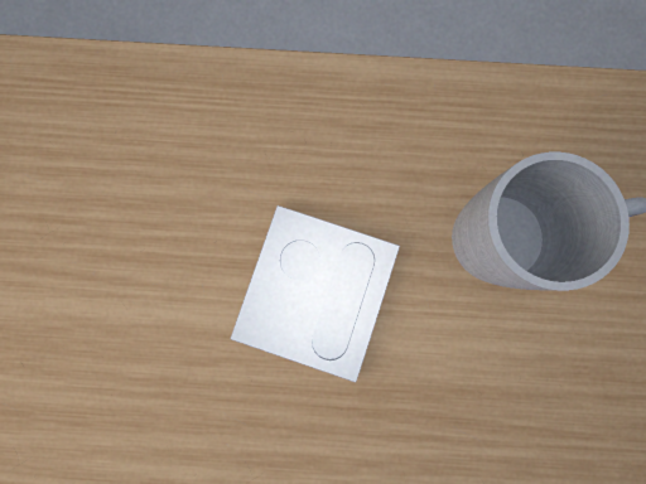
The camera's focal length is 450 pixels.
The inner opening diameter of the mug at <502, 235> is 6.7 centimeters.
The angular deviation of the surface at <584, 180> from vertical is 0 deg.
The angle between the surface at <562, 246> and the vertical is 4 deg.
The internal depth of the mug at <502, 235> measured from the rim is 8.0 centimeters.
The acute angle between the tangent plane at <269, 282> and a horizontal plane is 0 deg.
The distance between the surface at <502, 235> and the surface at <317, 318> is 14.6 centimeters.
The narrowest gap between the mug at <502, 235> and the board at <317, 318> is 3.9 centimeters.
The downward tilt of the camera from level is 84 deg.
